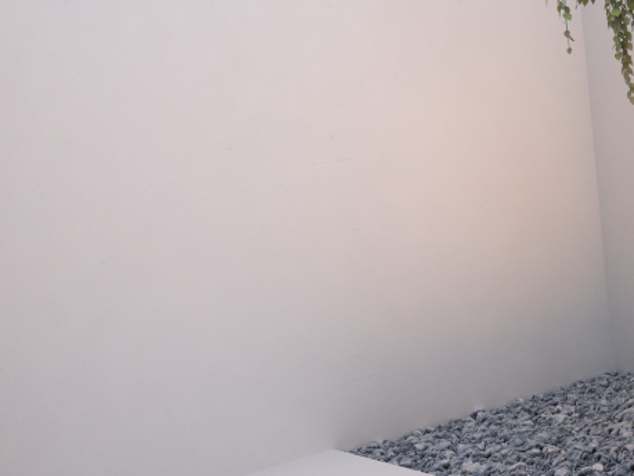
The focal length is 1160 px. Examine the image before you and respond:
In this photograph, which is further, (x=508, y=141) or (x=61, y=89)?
(x=508, y=141)

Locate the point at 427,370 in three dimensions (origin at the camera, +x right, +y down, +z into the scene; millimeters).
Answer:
(457, 556, 5011)

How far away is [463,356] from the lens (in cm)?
509

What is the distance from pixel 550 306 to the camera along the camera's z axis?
531 centimetres

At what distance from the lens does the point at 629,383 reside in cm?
522

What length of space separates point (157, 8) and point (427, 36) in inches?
42.6

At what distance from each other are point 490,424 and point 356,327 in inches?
27.7

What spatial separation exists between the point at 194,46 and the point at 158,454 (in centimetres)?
146

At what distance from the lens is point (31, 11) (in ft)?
14.2

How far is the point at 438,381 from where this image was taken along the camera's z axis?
5036mm

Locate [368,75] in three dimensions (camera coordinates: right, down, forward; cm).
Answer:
(20, -65, 487)

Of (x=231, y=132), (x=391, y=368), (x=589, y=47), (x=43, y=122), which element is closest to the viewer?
(x=43, y=122)

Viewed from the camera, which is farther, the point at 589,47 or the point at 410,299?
the point at 589,47

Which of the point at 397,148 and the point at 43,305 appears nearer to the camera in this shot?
the point at 43,305

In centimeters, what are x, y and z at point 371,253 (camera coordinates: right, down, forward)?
(22, 7, 489)

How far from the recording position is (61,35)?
437 centimetres

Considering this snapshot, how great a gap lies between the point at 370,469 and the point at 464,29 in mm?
1904

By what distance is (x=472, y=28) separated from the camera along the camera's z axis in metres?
5.10

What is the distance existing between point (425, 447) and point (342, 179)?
112 cm

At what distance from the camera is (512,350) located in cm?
521

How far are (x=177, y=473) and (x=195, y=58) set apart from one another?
1489mm

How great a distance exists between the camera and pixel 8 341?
4.30 meters

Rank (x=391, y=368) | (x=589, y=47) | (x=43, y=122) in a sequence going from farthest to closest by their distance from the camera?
(x=589, y=47) → (x=391, y=368) → (x=43, y=122)
